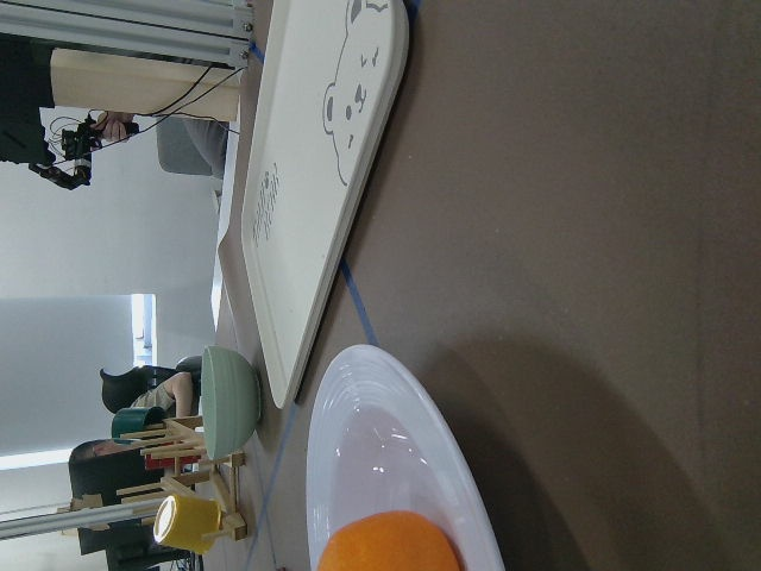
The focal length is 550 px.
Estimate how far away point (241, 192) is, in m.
0.71
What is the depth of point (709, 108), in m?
0.14
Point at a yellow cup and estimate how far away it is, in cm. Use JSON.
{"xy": [186, 518], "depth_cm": 74.9}
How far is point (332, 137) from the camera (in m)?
0.38
